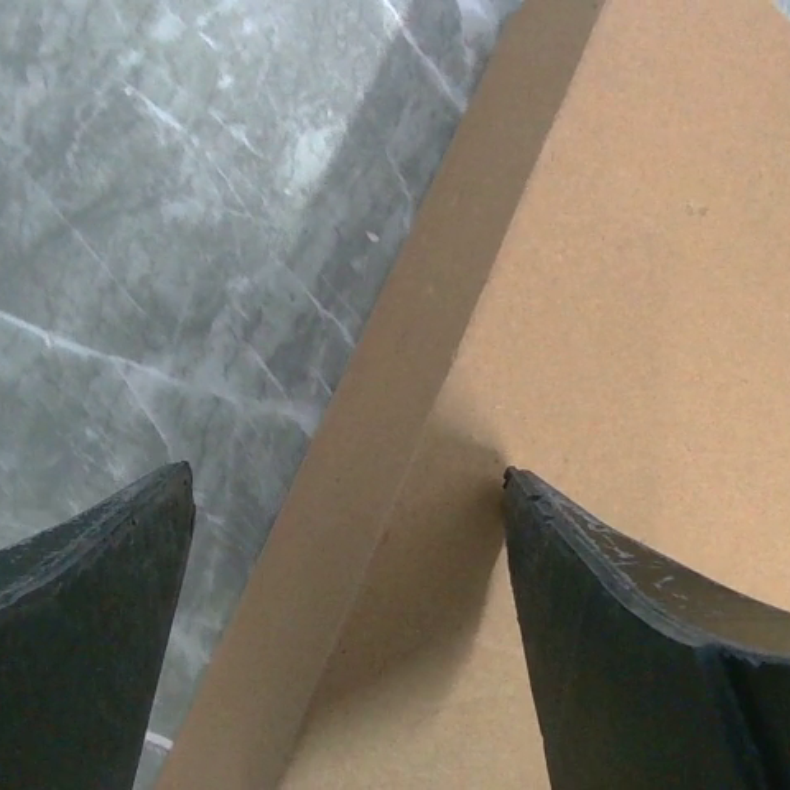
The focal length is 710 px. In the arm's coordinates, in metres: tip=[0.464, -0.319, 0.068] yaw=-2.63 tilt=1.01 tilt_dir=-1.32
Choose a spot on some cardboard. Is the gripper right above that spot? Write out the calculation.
Cardboard: at (688, 321)
Spot straight below the gripper: (333, 481)
Offset right in the picture ≈ 0.082 m
Offset up in the picture ≈ 0.039 m
Picture right, in the arm's axes = (cos(yaw), sin(yaw)) = (cos(-2.63), sin(-2.63)) = (-0.872, -0.490)
Picture up, in the arm's axes = (-sin(yaw), cos(yaw)) = (0.490, -0.872)
Move = offset right × picture right + offset up × picture up = 0.082 × (-0.872, -0.490) + 0.039 × (0.490, -0.872) = (-0.052, -0.074) m
Target = tip + move = (0.464, -0.319) + (-0.052, -0.074) = (0.412, -0.393) m
Length of the move = √((-0.052)² + (-0.074)²) = 0.090 m
Lined up (within 0.02 m)? 0.090 ≥ 0.02, so no
